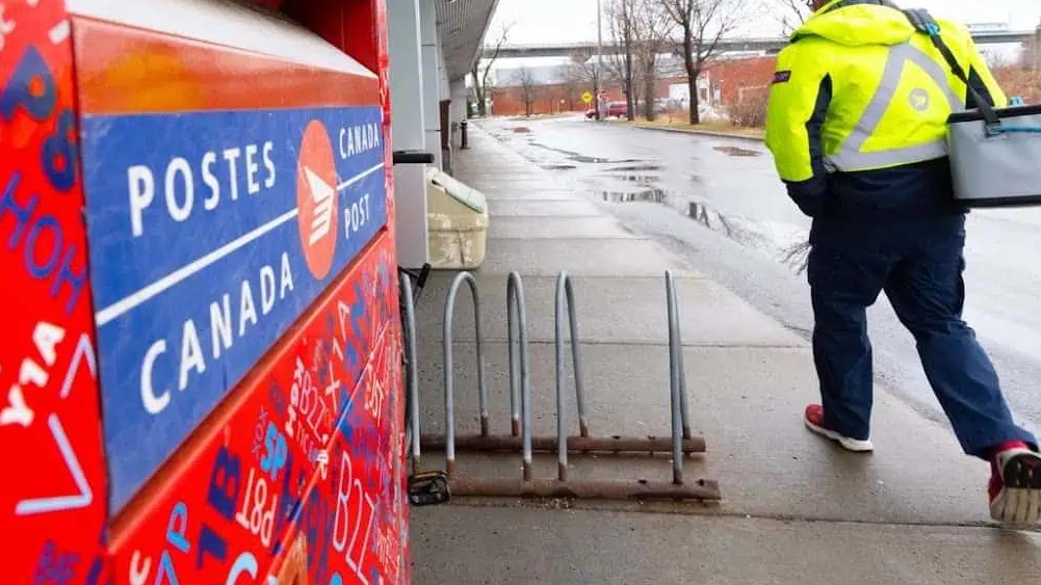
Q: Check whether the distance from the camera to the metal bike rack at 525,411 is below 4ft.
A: No.
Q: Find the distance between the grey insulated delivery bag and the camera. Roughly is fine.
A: ~8ft.
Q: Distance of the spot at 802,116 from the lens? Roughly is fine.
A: ~9ft.
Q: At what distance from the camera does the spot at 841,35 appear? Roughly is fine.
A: ~9ft.
